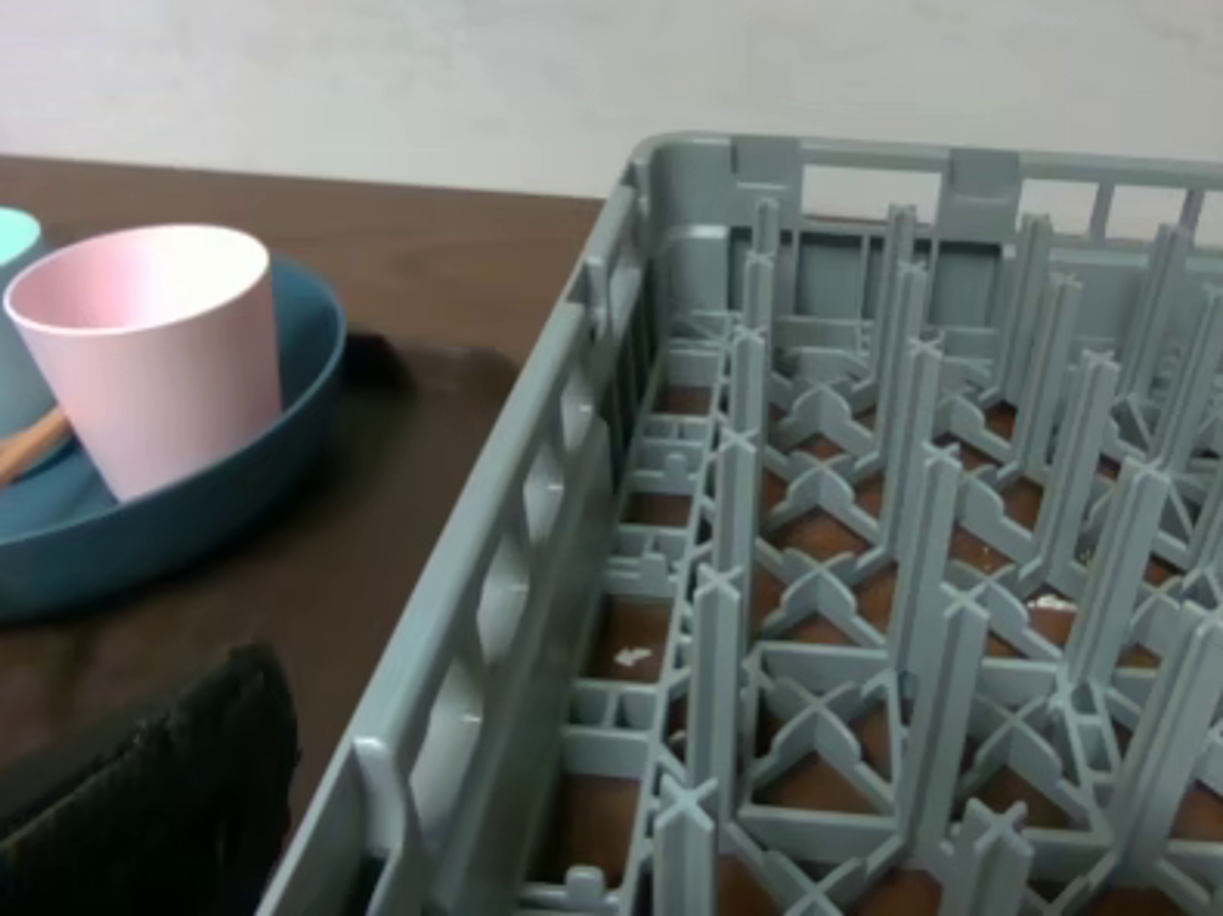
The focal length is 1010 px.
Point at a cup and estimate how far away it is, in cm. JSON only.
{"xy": [187, 410], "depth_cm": 31.9}
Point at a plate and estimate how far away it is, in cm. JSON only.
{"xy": [57, 546], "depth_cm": 28.3}
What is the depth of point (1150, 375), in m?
0.42
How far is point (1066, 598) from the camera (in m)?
0.33
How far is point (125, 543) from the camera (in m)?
0.30
